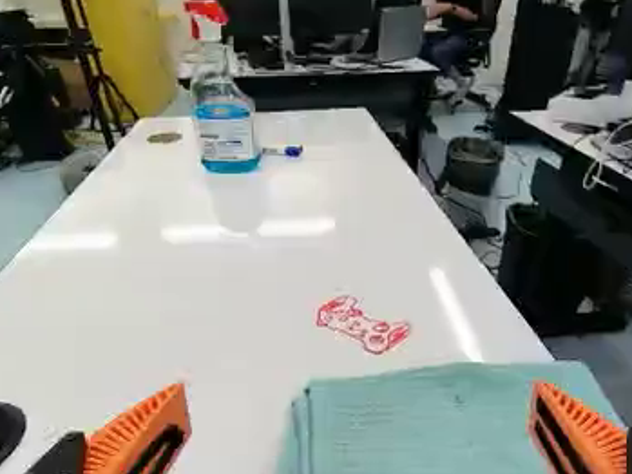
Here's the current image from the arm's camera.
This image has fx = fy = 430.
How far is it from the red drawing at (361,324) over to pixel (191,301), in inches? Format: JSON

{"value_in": 7.6}

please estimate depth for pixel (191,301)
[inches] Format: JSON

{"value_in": 19.2}

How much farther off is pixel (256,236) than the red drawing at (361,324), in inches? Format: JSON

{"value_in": 7.4}

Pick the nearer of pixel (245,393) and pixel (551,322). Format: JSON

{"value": "pixel (245,393)"}

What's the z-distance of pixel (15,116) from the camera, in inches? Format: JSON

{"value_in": 132.2}

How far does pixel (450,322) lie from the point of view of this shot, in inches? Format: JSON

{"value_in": 16.9}

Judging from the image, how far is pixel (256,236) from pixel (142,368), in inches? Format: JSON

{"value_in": 10.4}

